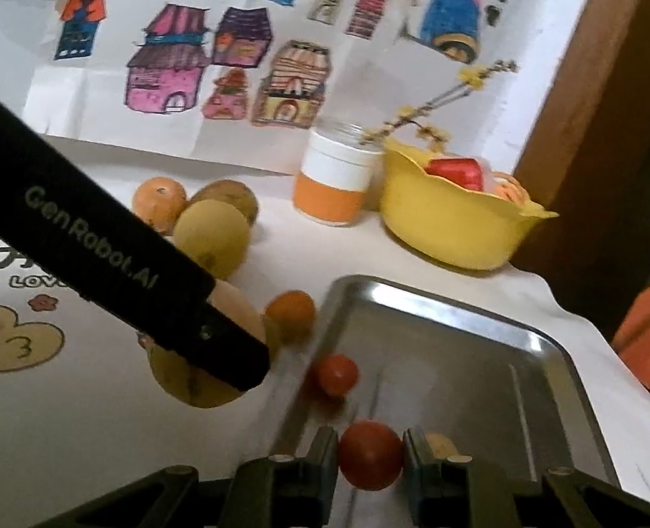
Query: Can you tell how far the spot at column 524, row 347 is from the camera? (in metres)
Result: 0.36m
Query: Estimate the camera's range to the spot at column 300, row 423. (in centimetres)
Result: 23cm
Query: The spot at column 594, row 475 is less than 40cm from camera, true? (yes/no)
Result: yes
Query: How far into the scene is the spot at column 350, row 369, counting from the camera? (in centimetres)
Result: 25cm
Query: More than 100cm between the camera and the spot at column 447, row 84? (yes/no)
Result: no
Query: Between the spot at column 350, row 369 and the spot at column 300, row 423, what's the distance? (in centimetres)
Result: 4cm
